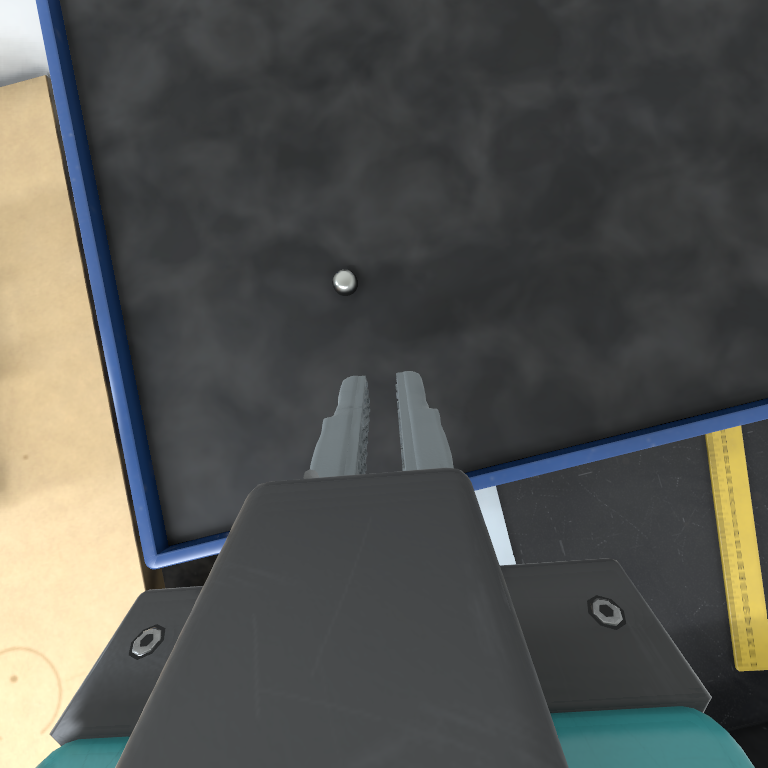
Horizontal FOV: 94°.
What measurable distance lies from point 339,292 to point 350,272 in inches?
0.55

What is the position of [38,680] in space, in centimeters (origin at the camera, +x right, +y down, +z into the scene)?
(-30.6, 26.3, 31.6)

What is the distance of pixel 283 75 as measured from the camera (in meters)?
0.237

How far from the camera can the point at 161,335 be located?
0.229m

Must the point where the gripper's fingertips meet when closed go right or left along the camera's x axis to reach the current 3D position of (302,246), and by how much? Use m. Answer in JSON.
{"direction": "left", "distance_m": 0.052}

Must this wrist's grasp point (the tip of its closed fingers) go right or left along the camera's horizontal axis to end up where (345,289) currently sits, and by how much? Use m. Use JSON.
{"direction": "left", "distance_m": 0.023}

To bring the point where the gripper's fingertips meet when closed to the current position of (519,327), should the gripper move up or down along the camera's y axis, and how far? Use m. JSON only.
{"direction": "up", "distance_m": 0.038}

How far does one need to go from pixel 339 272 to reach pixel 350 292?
1.4cm

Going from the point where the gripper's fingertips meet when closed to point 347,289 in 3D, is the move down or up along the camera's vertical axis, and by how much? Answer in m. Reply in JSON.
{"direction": "up", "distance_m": 0.061}

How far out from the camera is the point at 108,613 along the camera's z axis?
1.044 feet

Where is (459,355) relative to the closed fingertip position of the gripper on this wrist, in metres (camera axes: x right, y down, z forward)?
(0.048, -0.020, 0.053)

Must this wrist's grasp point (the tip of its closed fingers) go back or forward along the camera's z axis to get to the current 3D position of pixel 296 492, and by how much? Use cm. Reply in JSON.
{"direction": "back", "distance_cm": 12.1}

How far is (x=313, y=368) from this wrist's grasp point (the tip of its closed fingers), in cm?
7.2

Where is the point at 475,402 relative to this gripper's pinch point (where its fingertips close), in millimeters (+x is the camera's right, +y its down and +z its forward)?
(57, 9, 51)

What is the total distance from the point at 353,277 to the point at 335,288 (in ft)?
0.043

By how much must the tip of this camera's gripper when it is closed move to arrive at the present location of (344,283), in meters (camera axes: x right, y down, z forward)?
(-0.023, -0.064, 0.050)

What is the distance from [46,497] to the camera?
1.072 ft

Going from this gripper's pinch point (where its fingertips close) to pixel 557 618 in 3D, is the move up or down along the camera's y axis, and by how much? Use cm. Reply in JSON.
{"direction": "down", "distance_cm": 3.1}

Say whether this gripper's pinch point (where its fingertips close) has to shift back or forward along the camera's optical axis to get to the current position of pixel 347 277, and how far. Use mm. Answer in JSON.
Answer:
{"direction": "forward", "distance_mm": 50}

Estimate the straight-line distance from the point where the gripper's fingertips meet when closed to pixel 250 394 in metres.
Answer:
0.100
